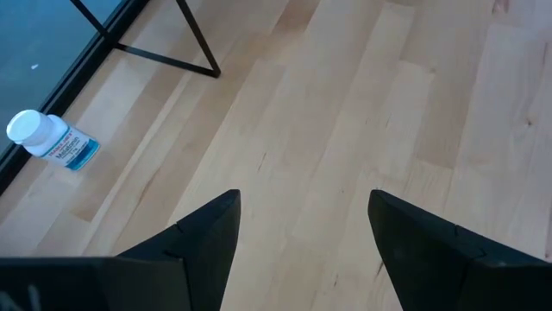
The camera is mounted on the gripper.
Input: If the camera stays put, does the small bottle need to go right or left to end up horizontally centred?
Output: Right
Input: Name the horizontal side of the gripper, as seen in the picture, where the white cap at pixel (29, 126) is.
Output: Left
